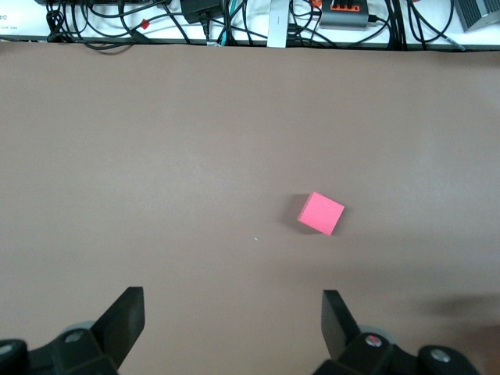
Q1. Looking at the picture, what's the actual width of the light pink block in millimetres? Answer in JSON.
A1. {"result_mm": 64}

